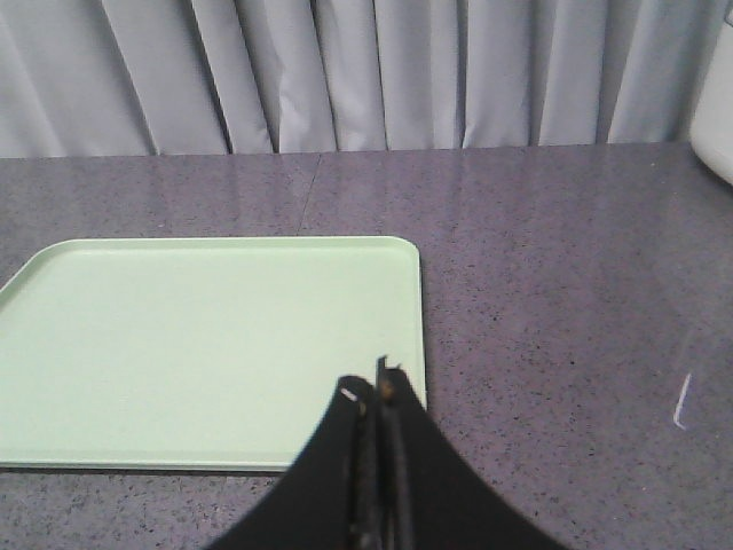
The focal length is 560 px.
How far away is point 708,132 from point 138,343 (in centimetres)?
62.1

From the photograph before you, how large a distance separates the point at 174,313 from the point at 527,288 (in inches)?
12.11

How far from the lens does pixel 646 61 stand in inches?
27.00

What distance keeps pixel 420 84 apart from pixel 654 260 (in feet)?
1.17

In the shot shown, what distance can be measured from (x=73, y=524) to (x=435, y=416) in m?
0.23

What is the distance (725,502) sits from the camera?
324mm

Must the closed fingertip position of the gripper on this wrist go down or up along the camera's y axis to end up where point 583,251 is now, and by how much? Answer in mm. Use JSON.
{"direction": "up", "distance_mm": 42}

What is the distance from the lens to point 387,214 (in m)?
0.62

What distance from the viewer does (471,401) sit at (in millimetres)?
396

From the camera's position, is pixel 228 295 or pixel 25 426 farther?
pixel 228 295

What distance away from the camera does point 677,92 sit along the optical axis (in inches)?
28.02

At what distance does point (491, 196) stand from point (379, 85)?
0.22m

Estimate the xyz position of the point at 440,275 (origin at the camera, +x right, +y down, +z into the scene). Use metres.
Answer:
(0.072, 0.013, 0.523)

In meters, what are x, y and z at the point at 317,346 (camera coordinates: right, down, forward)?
(-0.036, 0.067, 0.445)

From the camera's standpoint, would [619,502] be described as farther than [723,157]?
No

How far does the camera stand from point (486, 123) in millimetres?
742

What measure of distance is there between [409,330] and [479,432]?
4.27 inches

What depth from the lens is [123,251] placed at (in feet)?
1.88

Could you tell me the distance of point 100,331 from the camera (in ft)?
1.53

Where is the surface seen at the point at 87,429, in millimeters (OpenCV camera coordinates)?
(-187, 114, 386)

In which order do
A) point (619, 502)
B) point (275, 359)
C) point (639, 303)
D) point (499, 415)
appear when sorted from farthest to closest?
point (639, 303), point (275, 359), point (499, 415), point (619, 502)

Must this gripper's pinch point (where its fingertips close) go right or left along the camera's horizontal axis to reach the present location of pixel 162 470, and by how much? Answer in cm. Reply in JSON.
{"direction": "left", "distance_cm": 13.1}

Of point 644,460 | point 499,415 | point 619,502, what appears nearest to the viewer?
point 619,502

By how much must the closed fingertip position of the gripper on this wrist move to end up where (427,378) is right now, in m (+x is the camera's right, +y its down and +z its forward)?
(0.045, 0.054, 0.299)

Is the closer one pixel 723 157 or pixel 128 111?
pixel 723 157

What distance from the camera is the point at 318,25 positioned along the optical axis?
704 millimetres

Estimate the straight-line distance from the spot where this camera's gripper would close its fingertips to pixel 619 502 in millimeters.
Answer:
278
